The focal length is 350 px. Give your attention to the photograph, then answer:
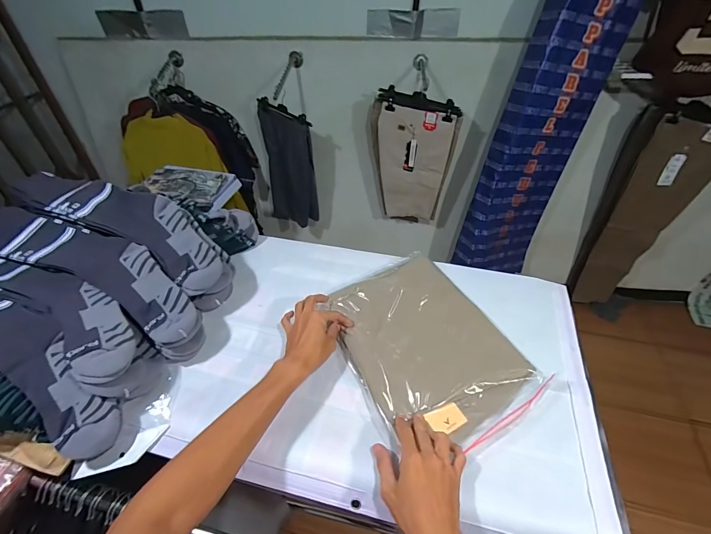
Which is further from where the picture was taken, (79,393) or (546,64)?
(546,64)

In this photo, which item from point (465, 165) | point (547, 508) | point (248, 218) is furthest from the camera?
point (465, 165)

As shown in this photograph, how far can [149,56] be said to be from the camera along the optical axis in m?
1.46

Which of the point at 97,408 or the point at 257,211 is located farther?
the point at 257,211

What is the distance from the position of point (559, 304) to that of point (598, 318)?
1.55 metres

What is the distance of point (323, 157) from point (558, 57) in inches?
39.17

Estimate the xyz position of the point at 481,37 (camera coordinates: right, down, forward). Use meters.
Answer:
(0.502, -0.915, 1.385)

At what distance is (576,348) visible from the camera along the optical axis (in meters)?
0.61

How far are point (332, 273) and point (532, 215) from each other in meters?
1.27

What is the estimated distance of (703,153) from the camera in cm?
131.0

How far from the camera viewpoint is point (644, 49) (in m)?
1.29

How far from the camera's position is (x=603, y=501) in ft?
1.47

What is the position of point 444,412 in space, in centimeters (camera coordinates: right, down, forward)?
(13.8, 22.5, 53.6)

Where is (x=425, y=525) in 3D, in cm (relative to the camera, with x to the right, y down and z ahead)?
(7.9, 29.2, 39.1)

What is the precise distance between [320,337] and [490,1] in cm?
146.4

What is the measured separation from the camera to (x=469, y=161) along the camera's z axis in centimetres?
164.1

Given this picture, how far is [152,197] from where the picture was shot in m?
0.62

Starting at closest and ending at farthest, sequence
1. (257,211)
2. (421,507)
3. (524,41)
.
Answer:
(421,507)
(524,41)
(257,211)

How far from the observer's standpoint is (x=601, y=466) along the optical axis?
474mm

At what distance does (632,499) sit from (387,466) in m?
1.52

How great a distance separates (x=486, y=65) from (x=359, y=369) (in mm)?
1413

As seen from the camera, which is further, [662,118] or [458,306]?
[662,118]

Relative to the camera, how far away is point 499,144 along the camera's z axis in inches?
53.47
